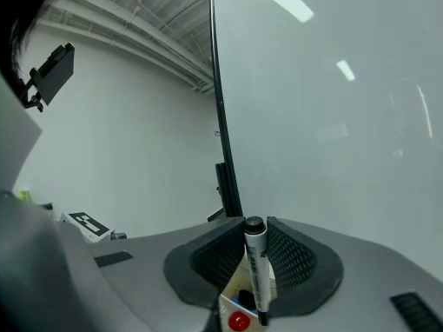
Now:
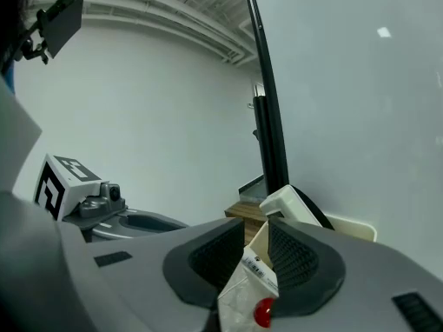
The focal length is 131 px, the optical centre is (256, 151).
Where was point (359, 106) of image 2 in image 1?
[287, 183]
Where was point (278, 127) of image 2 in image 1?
[235, 189]
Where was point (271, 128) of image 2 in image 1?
[230, 189]
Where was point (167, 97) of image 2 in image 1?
[134, 125]
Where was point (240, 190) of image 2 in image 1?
[208, 219]
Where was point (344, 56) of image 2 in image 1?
[278, 147]
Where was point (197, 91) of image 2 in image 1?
[165, 119]
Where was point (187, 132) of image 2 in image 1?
[153, 162]
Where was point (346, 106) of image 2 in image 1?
[278, 182]
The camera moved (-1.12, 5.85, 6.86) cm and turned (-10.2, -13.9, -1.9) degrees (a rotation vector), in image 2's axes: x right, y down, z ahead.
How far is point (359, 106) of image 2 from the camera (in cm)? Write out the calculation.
Same point in image 1: (287, 183)
Lens distortion: too large to triangulate
Estimated depth ≈ 10.1 cm
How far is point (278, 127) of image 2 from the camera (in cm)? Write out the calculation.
Same point in image 1: (235, 189)
Lens distortion: small
With the camera's turn undone = (235, 189) rotated by (10.2, 13.9, 1.9) degrees = (266, 164)
Shift in y = 164 - 127 = 37 px
Pixels from centre = 164 - 151 = 13 px
Depth = (focal length · move down - pixels from centre · move ahead) / shift = (131 · 5.85 - 13 · 6.86) / 37 = (766.35 - 89.18) / 37 = 677.17 / 37 = 18.3 cm
